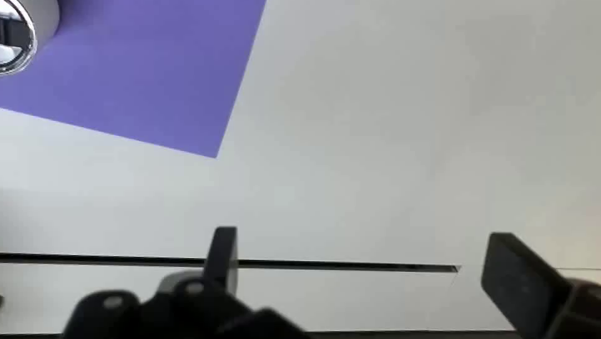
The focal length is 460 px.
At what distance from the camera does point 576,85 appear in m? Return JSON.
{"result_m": 0.687}
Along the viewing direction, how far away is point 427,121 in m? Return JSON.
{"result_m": 0.667}
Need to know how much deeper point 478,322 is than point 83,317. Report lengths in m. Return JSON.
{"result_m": 0.850}
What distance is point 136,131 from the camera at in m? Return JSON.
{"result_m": 0.582}
